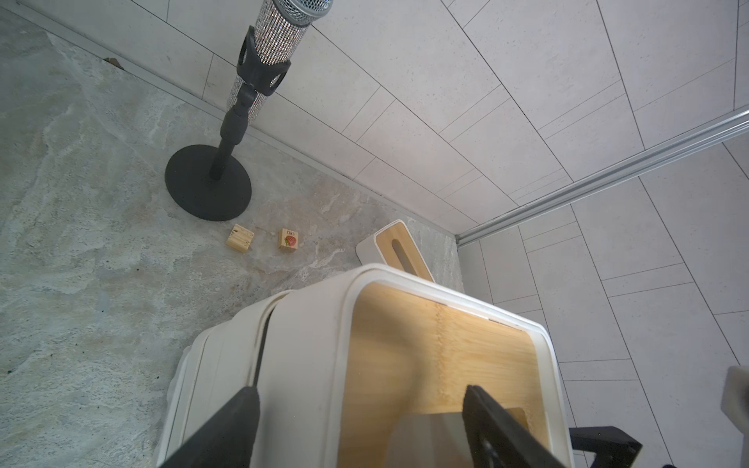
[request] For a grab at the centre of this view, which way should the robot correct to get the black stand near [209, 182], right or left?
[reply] left
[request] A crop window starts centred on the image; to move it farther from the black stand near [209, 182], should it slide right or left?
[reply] right
